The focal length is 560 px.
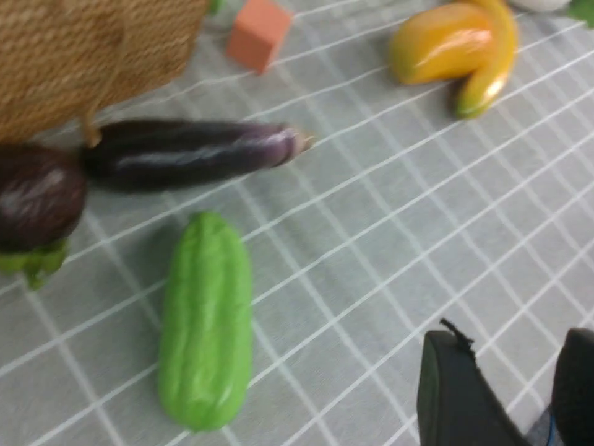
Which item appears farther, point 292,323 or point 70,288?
point 292,323

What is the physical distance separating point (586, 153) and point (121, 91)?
0.44 metres

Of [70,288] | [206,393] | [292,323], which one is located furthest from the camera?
[292,323]

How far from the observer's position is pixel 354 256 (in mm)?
392

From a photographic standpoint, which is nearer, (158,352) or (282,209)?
(158,352)

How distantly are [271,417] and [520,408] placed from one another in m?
0.18

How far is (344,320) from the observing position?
0.36m

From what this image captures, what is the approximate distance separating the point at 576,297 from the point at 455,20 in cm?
24.4

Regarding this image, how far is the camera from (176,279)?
0.978 feet

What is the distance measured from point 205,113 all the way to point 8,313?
0.607 ft

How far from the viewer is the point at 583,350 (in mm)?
107

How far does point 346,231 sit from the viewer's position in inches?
15.75

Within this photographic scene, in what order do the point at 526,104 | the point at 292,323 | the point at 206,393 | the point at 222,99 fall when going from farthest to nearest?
the point at 526,104
the point at 222,99
the point at 292,323
the point at 206,393

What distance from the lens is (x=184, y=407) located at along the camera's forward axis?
264 mm

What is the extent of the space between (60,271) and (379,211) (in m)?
0.23

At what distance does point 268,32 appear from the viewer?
413 mm

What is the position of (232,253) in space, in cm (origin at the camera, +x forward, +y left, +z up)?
(30.1, 3.5, -1.7)

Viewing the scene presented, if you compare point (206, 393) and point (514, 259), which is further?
point (514, 259)

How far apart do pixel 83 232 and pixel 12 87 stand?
86 mm

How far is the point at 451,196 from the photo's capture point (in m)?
0.46

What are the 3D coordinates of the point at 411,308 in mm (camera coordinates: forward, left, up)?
(388, -79, -59)

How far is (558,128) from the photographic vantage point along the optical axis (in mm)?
561

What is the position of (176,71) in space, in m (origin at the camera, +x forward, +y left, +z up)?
(0.379, 0.082, 0.102)
